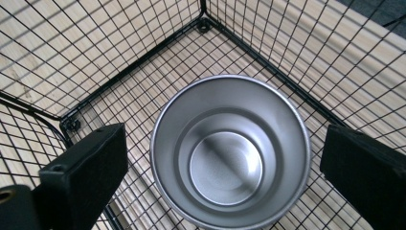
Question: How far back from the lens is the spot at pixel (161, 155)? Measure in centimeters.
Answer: 11.0

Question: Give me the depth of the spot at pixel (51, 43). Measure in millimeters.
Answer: 264

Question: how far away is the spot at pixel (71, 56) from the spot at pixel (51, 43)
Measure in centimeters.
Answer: 3.9

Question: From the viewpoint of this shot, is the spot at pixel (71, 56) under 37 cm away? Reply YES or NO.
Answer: YES

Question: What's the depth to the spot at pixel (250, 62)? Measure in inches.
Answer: 8.8

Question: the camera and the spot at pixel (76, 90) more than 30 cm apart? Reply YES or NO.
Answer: NO

